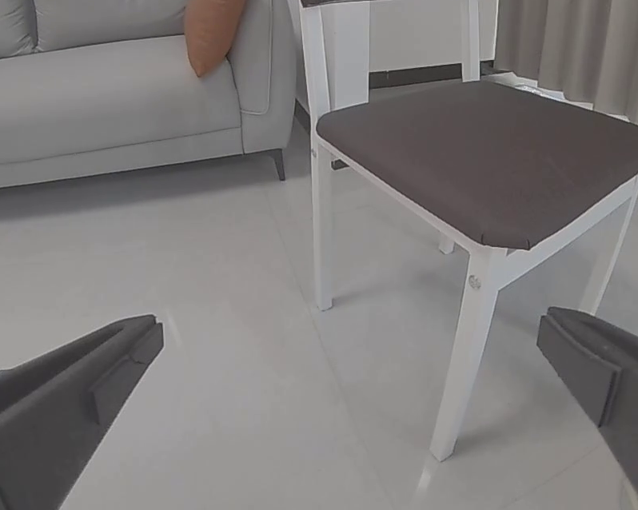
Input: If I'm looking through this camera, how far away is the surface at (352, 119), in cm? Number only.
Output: 58
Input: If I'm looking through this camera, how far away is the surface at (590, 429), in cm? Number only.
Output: 62
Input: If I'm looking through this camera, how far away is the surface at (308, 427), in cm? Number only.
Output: 69
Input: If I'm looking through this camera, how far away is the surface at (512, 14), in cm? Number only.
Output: 189
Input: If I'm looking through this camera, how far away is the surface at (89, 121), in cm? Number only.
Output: 99
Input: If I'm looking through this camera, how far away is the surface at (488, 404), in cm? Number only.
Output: 69
